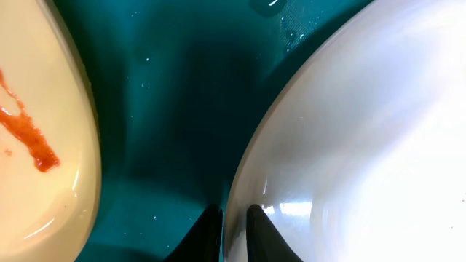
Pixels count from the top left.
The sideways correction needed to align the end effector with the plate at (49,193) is 7.4 cm left.
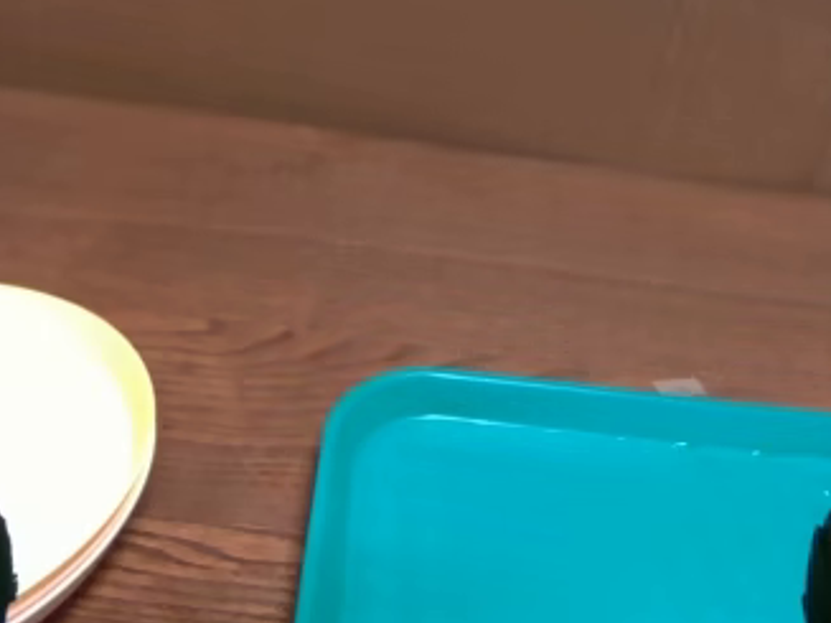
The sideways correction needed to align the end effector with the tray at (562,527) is 5.9 cm right.
